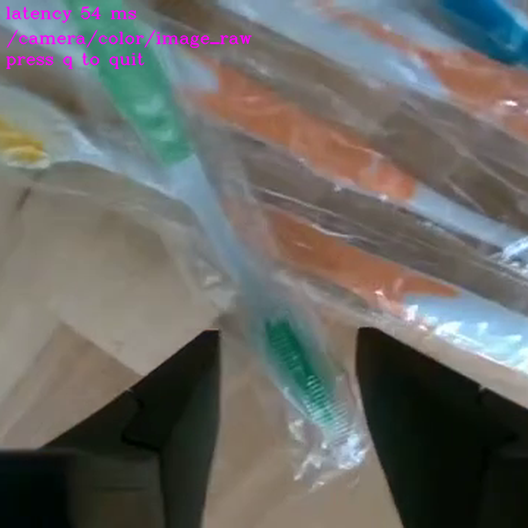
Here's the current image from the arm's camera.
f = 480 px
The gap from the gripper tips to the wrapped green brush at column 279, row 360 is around 2 centimeters.
